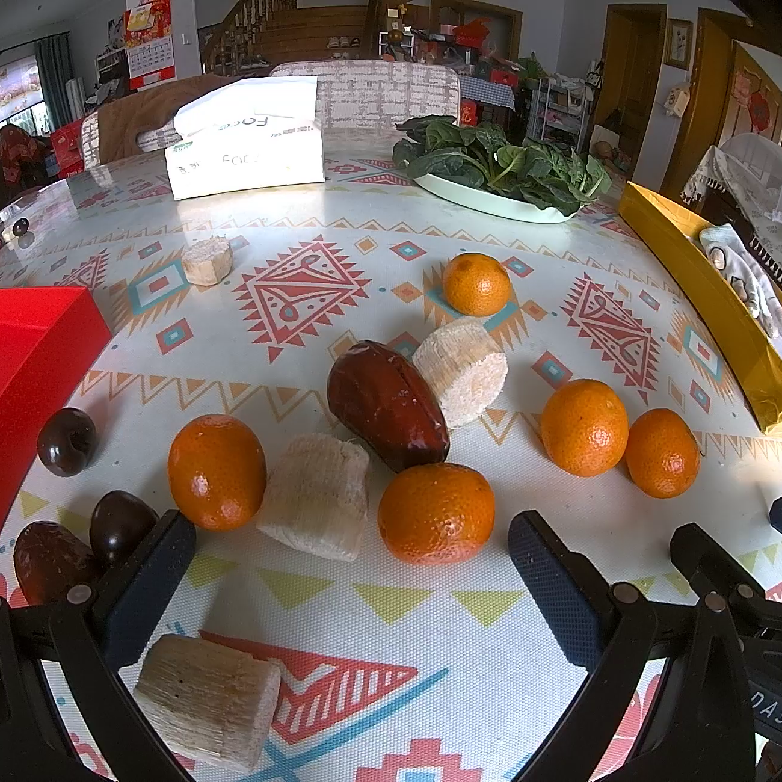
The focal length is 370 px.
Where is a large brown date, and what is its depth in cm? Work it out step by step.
Position in the image: (379, 394)
Edge pixels: (363, 438), (421, 376)
Size in pixels = √((421 - 363)² + (438 - 376)²) = 85 px
True size ≈ 2.6 cm
Depth = focal length × true size / size in pixels = 370 × 2.6 / 85 = 11.3 cm
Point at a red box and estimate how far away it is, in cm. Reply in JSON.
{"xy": [469, 109], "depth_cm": 137.5}
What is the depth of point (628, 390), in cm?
14.4
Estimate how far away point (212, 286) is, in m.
0.19
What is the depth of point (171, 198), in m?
0.28
